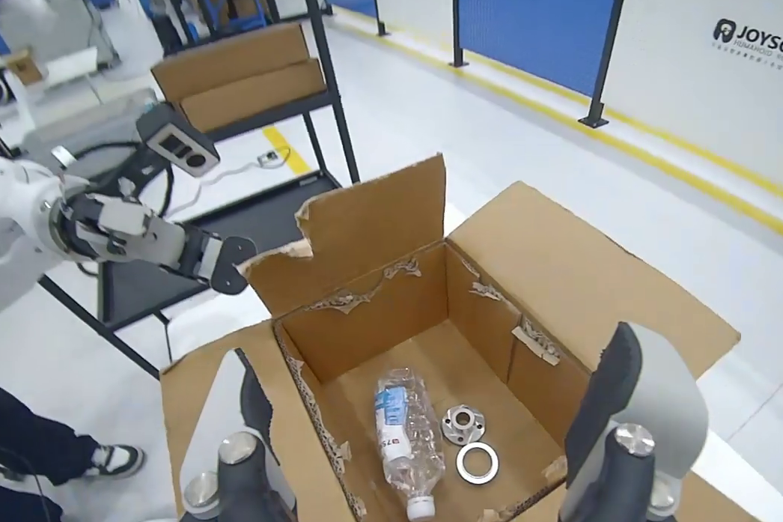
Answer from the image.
| the metal flange width estimate | 0.055 metres |
| measured depth of the metal flange | 0.460 metres |
